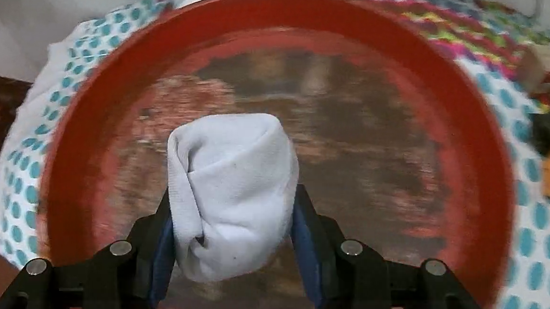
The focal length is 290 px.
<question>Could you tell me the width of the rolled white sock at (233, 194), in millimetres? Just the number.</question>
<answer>45</answer>
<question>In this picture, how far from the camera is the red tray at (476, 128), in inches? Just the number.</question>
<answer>6.5</answer>
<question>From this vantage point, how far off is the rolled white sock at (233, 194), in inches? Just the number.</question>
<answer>3.7</answer>
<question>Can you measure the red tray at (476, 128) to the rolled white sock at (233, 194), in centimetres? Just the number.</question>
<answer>19.5</answer>
